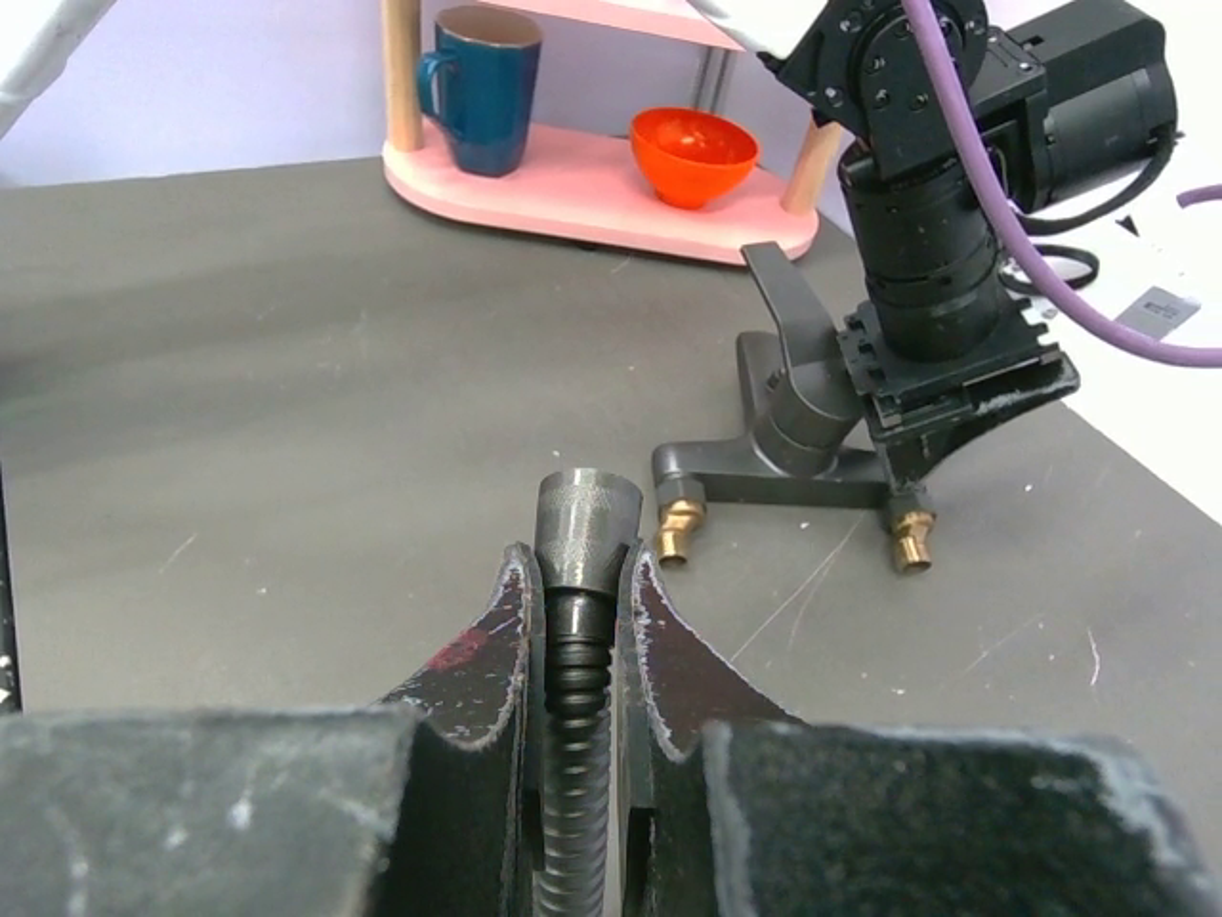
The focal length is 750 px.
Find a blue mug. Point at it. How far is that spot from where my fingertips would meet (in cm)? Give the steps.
Where the fingertips would meet: pixel (592, 566), depth ≈ 14.9 cm
Blue mug: pixel (482, 65), depth ≈ 56.2 cm
Ahead = object depth - fingertip depth = 56.2 - 14.9 = 41.3 cm
Right of the fingertips ≈ -9.4 cm
Down from the fingertips ≈ -32.2 cm
Distance = √(ahead² + right² + down²) = √(41.3² + (-9.4)² + (-32.2)²) = 53.2 cm
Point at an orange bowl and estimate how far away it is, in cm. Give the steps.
Pixel: (701, 167)
Opposite edges: (634, 158), (757, 158)
Size in the image = 757 - 634 = 123 px
True size ≈ 10.4 cm
Depth = focal length × true size / size in the image = 750 × 10.4 / 123 = 63.4 cm
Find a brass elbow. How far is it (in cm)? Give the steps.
Pixel: (684, 514)
Opposite edges: (677, 564), (684, 499)
Size in the image = √((684 - 677)² + (564 - 499)²) = 65 px
True size ≈ 3.7 cm
Depth = focal length × true size / size in the image = 750 × 3.7 / 65 = 42.7 cm
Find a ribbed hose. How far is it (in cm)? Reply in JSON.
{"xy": [569, 658], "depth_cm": 9.1}
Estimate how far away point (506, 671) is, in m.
0.09
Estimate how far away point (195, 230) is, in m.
0.57
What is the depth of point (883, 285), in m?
0.35
